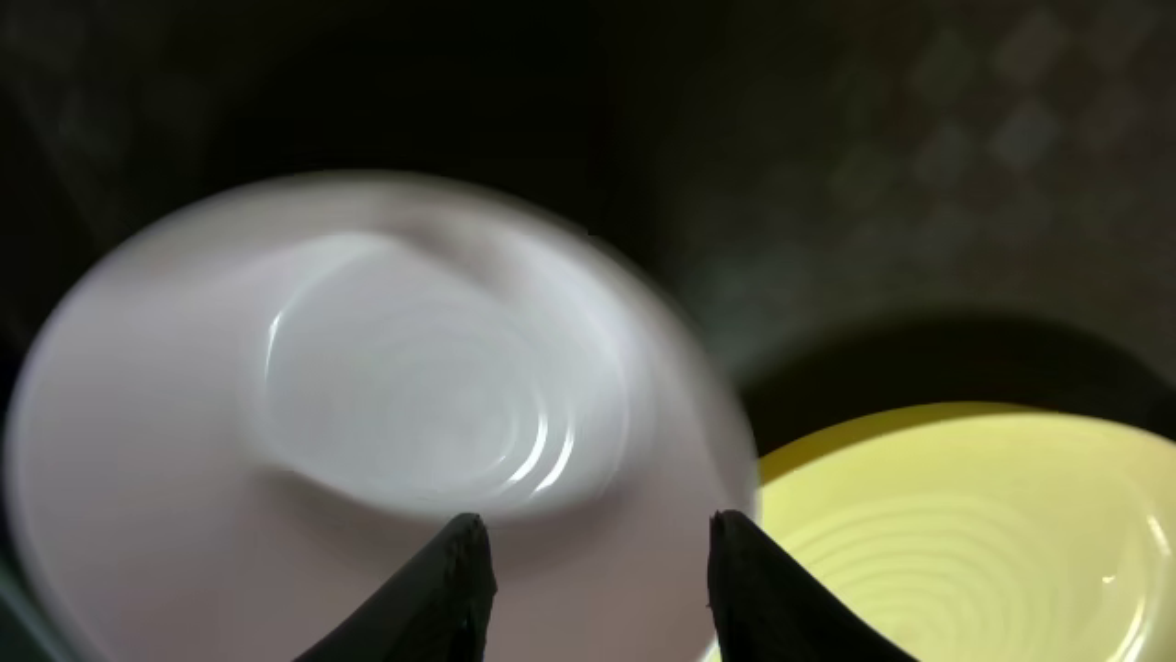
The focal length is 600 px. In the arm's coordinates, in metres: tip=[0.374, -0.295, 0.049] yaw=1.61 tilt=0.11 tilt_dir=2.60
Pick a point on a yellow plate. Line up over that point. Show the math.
Yellow plate: pixel (978, 515)
Going straight down, the gripper lands at: (576, 409)
Error right in the image ≈ 0.109 m
Error up in the image ≈ -0.036 m
Image right, in the arm's axes = (cos(yaw), sin(yaw)) = (cos(1.61), sin(1.61)) = (-0.039, 0.999)
Image up, in the arm's axes = (-sin(yaw), cos(yaw)) = (-0.999, -0.039)
Move = error right × image right + error up × image up = 0.109 × (-0.039, 0.999) + (-0.036) × (-0.999, -0.039) = (0.032, 0.110) m
Goal = tip + move = (0.374, -0.295) + (0.032, 0.110) = (0.406, -0.185) m
Distance to move = √(0.032² + 0.110²) = 0.115 m
Already lined up (within 0.02 m)? 0.115 ≥ 0.02, so no
